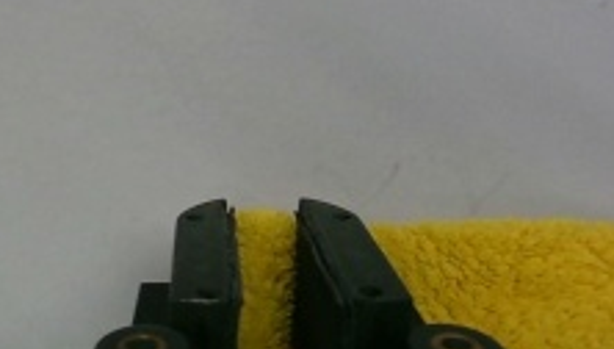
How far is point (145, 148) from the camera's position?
0.126 m

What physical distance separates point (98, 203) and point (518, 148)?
0.095m

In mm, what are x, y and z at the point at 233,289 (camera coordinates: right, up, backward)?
(-9, -14, -75)

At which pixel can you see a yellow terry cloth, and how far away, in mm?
[593, 306], 107 mm

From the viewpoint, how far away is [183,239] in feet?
0.277

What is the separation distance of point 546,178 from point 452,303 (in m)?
0.055

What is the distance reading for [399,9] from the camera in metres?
0.160

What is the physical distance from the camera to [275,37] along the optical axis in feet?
0.483

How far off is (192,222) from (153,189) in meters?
0.036

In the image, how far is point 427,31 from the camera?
6.21 inches

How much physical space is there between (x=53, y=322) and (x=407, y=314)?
0.220 ft

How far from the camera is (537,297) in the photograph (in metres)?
0.106

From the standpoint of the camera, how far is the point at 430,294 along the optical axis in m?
0.102

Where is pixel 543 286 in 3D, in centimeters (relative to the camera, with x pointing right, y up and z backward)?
(3.9, -1.9, -10.6)

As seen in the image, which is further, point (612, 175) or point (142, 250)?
point (612, 175)

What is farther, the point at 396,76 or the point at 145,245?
the point at 396,76

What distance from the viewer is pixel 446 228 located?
11.0cm
